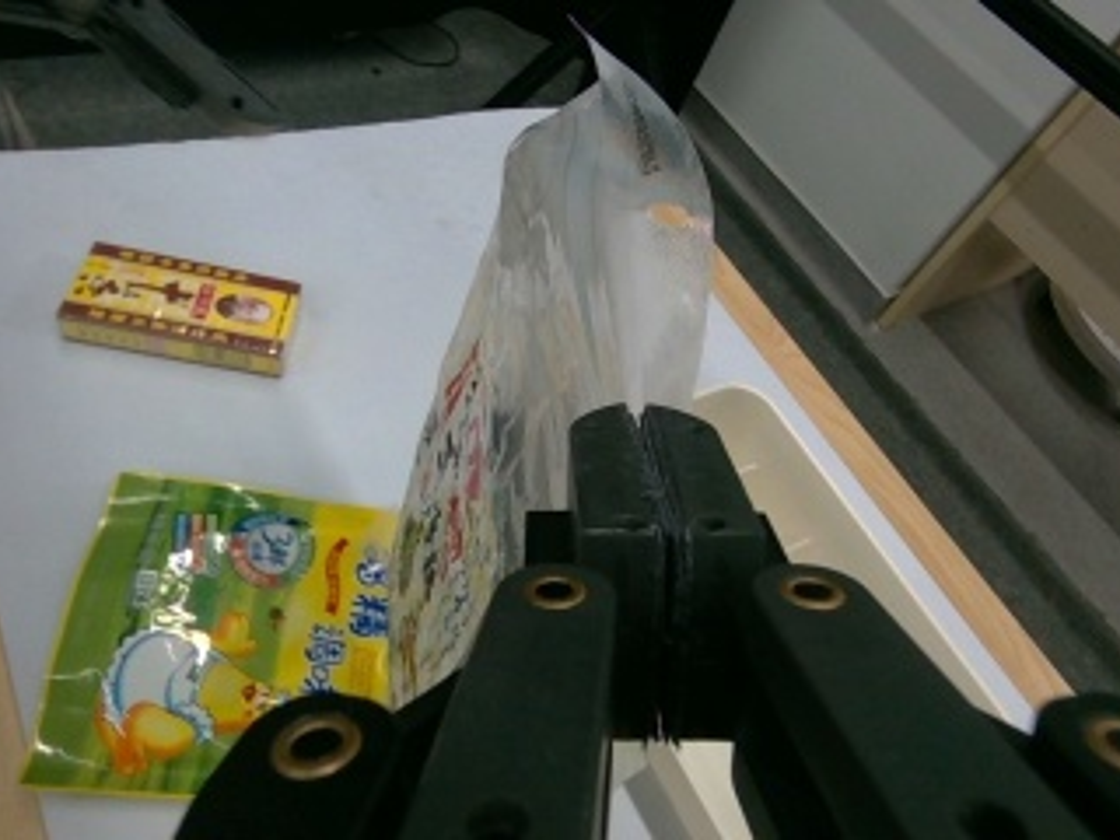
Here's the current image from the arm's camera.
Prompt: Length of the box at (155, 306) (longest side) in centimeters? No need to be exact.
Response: My estimate is 12 cm.

